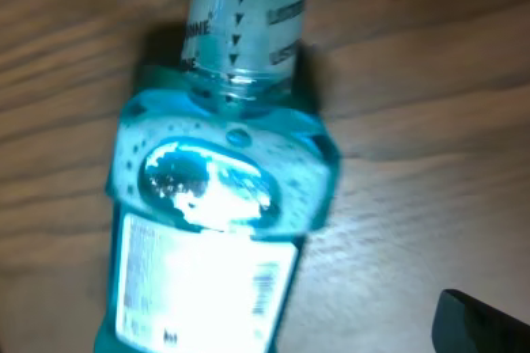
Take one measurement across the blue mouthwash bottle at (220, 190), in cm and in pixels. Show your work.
Actual size ≈ 6.6 cm
Edge pixels: (111, 169), (326, 211)
Apparent size = √((326 − 111)² + (211 − 169)²) = 219 px
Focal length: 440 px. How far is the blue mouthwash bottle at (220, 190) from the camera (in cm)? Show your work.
Depth = focal length × actual size / apparent size = 440 × 6.6 / 219 = 13.3 cm
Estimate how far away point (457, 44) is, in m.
0.141
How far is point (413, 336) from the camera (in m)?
0.194
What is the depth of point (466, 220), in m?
0.167
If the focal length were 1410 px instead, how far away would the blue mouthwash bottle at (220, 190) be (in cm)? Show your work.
Depth = focal length × actual size / apparent size = 1410 × 6.6 / 219 = 42.5 cm
